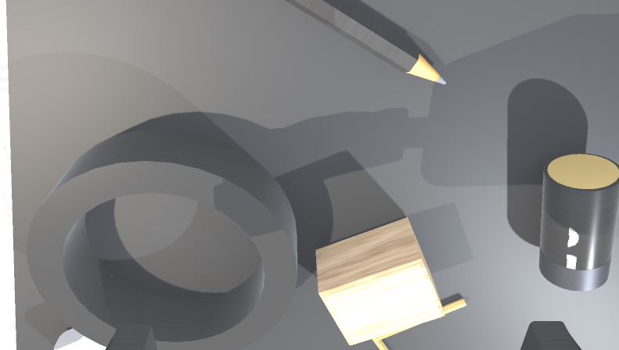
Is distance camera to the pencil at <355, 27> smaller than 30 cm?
Yes

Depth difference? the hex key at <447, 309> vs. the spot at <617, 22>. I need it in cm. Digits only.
6.6

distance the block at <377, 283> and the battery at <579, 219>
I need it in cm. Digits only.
7.7

